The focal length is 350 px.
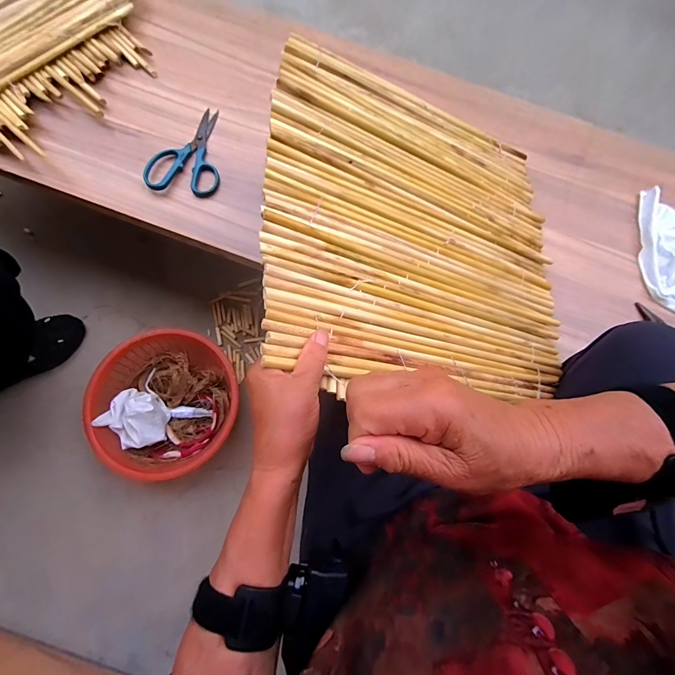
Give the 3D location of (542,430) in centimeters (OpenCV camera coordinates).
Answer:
(11.5, 5.2, 19.7)

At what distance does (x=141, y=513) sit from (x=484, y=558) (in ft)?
2.237

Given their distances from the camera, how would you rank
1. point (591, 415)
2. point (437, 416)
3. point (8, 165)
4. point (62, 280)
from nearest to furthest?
point (437, 416), point (591, 415), point (8, 165), point (62, 280)

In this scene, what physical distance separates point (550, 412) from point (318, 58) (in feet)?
1.582

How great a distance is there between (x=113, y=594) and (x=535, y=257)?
937 mm

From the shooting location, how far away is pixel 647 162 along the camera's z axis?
1.987 feet

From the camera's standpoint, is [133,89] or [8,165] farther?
[133,89]

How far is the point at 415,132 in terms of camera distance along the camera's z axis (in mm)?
477

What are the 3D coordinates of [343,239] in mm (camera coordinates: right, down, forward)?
(6, -100, 358)

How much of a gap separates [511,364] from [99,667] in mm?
831

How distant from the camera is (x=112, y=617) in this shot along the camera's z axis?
0.629m

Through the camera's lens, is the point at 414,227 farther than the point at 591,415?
Yes

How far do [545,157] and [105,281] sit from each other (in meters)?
0.937

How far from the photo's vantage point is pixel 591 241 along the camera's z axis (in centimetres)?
57.1

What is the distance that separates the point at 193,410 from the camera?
0.691m

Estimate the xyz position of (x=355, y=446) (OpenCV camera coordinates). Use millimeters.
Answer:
(10, 58, 186)

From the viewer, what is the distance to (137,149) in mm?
562

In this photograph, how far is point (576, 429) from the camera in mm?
198

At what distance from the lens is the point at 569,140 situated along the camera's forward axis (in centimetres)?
61.0

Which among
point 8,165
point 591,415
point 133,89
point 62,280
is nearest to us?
point 591,415

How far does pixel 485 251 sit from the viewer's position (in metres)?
0.480

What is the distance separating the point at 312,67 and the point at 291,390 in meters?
0.395
